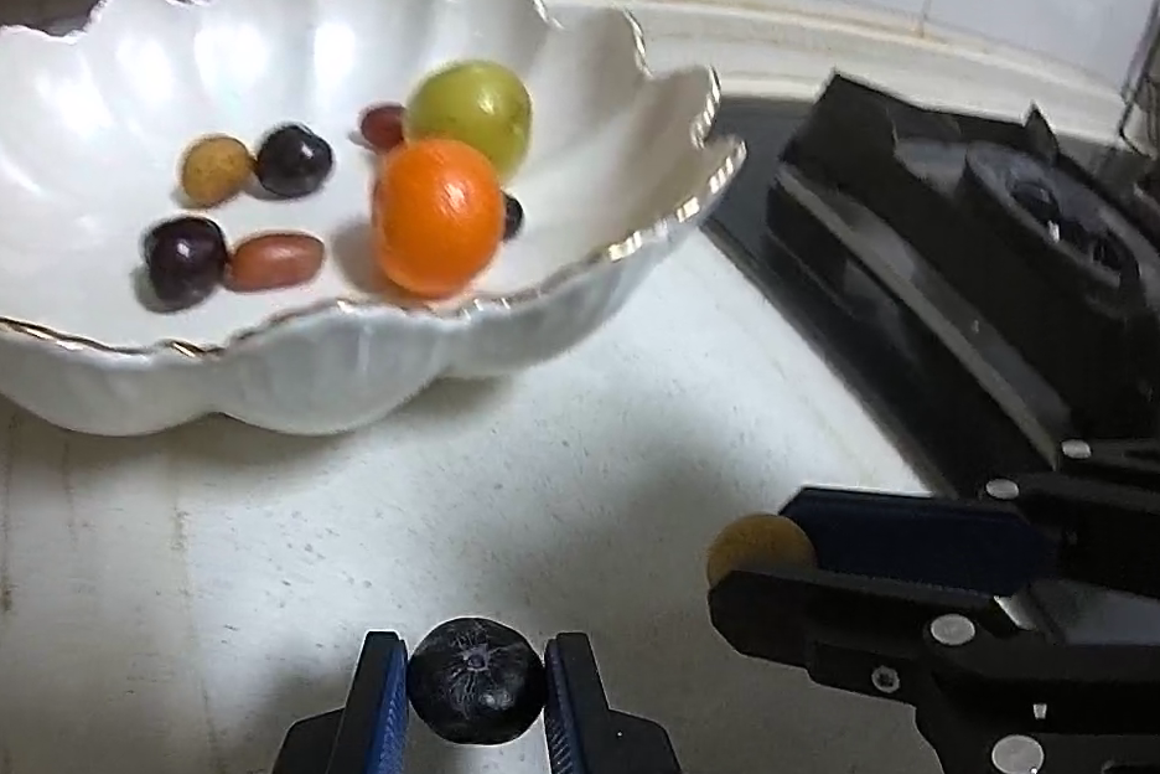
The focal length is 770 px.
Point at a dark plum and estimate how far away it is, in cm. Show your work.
Position in the image: (472, 672)
Edges: (476, 618), (476, 743)
Span in the image = 743 - 618 = 125 px
True span ~ 2.0 cm
Distance from the camera = focal length * true span / span in the image = 770 * 2.0 / 125 = 12.3 cm
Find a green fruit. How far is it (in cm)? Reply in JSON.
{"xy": [472, 102], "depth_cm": 24.3}
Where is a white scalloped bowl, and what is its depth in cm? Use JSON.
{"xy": [19, 197], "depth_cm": 23.7}
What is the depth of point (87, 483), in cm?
18.5
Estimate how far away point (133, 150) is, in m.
0.274
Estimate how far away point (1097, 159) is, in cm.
48.2
